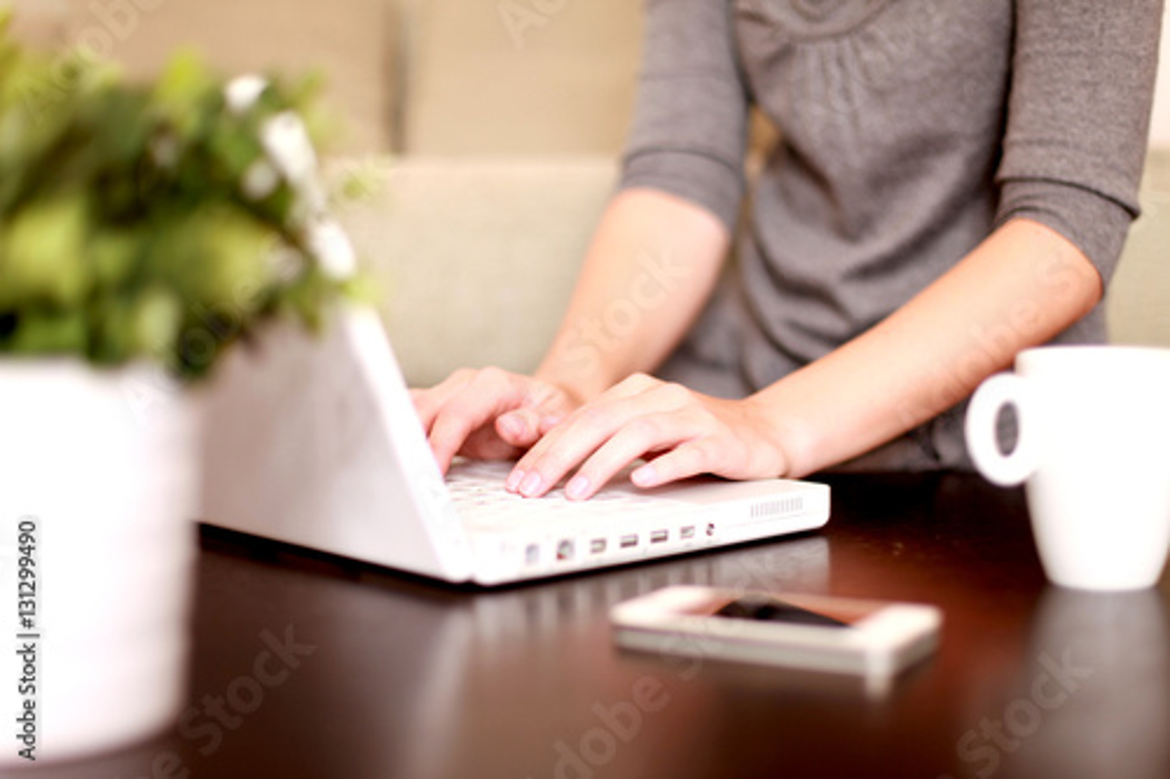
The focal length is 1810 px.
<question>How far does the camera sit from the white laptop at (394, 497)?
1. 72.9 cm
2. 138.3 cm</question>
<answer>1</answer>
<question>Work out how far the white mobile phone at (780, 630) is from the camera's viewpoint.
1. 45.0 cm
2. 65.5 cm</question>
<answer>2</answer>
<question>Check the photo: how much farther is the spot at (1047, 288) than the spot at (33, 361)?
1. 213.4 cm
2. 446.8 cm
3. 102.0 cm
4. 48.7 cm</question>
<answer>4</answer>
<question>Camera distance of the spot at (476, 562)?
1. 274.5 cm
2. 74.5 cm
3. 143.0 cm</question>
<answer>2</answer>
